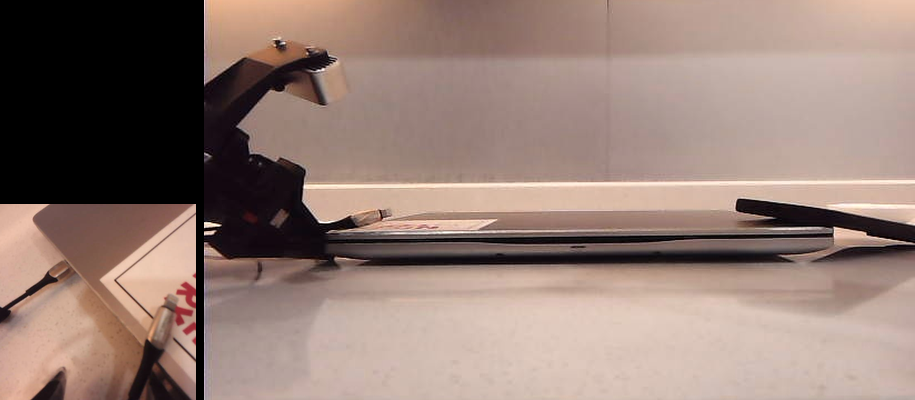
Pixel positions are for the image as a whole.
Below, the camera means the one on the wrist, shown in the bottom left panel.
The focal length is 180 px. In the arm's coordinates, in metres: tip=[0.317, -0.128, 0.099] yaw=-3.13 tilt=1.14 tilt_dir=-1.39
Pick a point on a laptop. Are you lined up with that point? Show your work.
Laptop: at (107, 240)
Where the gripper would land if lowered straight down: (117, 384)
Error right in the picture ≈ -0.002 m
Error up in the picture ≈ 0.098 m
Picture right, in the arm's axes = (cos(yaw), sin(yaw)) = (cos(-3.13), sin(-3.13)) = (-1.000, -0.012)
Picture up, in the arm's axes = (-sin(yaw), cos(yaw)) = (0.012, -1.000)
Move = error right * picture right + error up * picture up = -0.002 * (-1.000, -0.012) + 0.098 * (0.012, -1.000) = (0.003, -0.098) m
Goal = tip + move = (0.317, -0.128) + (0.003, -0.098) = (0.320, -0.226) m
Length of the move = sqrt(0.003^2 + (-0.098)^2) = 0.098 m
Lined up (within 0.02 m)? 0.098 >= 0.02, so no
